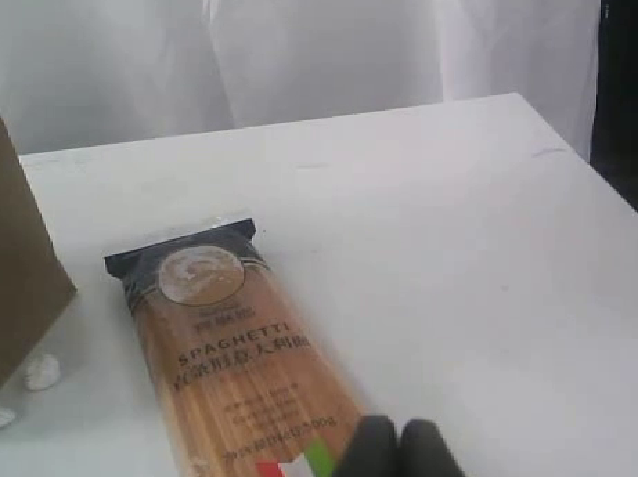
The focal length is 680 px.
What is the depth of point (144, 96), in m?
0.755
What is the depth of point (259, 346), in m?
0.360
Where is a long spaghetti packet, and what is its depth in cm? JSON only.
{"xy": [262, 416], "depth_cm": 32.0}
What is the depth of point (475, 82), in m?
0.824
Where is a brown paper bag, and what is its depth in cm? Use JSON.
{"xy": [13, 282], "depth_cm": 40.2}
